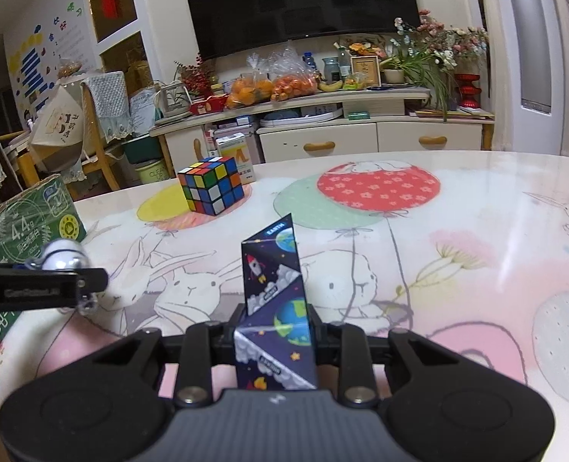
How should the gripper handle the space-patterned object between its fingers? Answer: Hold it gently but firmly by its sides so its hinged-looking parts don't twist or slip.
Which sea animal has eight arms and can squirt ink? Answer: An octopus
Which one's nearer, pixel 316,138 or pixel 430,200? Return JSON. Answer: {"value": "pixel 430,200"}
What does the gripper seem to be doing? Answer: Grasping a space-print object
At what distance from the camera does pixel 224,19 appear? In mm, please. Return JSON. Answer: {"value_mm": 1089}
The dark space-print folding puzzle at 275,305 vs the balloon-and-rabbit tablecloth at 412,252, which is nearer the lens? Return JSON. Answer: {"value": "dark space-print folding puzzle"}
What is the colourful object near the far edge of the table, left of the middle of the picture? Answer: A Rubik's cube
